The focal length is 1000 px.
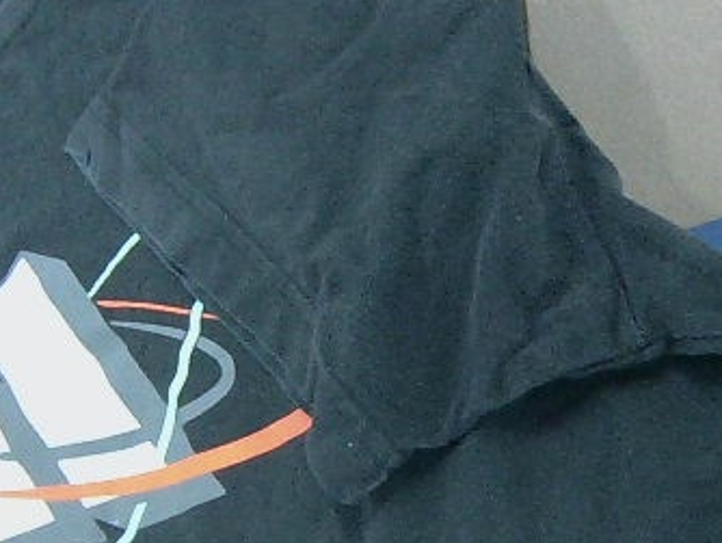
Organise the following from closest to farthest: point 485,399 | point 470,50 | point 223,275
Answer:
1. point 485,399
2. point 470,50
3. point 223,275

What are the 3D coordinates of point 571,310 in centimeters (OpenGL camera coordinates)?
(5.9, -1.1, -27.7)

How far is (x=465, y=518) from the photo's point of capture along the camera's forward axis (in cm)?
29.0

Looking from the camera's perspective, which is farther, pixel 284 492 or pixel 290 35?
pixel 290 35

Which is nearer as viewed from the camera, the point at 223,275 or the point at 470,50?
the point at 470,50

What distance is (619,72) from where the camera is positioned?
11.75 inches

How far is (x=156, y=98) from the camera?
369 millimetres

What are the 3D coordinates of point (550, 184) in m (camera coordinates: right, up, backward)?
(0.054, 0.025, -0.285)

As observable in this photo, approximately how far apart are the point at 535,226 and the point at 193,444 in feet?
0.468

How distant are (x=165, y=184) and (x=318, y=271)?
0.267 feet

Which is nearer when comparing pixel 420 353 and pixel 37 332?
pixel 420 353

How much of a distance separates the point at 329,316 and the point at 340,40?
9.6 cm

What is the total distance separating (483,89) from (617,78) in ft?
0.135

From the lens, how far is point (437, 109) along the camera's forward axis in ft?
0.997

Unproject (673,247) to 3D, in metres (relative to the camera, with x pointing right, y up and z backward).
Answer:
(0.086, 0.007, -0.269)

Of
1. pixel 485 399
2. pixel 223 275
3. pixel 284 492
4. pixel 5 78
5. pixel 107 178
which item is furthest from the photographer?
pixel 5 78

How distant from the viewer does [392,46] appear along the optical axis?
1.069 ft

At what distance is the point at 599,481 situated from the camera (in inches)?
10.79

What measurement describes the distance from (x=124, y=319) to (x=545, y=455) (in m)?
0.166

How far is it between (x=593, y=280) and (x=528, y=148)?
1.69 inches

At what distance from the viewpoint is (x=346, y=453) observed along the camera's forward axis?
11.65 inches

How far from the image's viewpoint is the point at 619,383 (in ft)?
0.908

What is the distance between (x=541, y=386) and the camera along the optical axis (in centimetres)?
28.0
